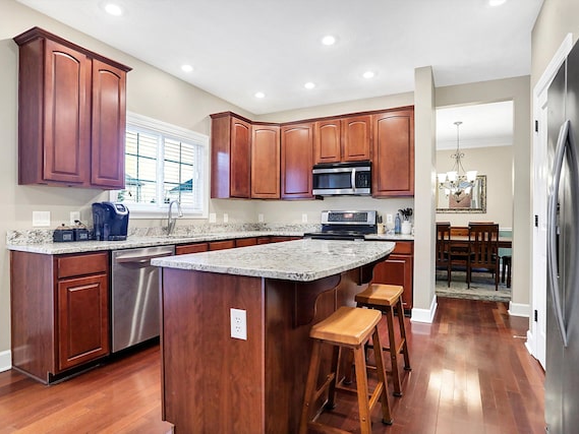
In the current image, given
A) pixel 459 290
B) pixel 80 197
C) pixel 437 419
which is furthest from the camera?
pixel 459 290

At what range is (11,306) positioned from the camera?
2.54 metres

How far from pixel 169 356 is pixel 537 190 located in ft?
9.48

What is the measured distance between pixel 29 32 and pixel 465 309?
4.92m

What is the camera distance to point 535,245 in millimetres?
2755

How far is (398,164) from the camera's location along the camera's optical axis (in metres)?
4.16

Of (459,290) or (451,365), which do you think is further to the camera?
(459,290)

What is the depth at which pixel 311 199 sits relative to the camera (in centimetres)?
495

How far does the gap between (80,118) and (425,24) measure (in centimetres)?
291

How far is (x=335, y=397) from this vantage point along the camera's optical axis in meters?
2.09

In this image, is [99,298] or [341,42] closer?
[99,298]

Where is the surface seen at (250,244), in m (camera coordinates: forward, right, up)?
(4.23, -0.48, -0.34)

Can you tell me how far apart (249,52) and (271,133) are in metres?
1.56

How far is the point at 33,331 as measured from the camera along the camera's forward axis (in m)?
2.39

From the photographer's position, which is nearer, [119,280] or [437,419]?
[437,419]

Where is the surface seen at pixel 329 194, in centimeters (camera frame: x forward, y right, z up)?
(456, 53, 30)

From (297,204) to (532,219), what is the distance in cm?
309

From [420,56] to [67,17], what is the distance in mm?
3193

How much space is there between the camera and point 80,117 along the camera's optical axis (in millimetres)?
2696

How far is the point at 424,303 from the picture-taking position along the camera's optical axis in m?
3.67

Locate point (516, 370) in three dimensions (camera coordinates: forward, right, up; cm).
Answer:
(247, 165, -111)

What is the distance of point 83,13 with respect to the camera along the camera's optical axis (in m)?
2.73

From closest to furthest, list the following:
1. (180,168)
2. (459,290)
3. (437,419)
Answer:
1. (437,419)
2. (180,168)
3. (459,290)
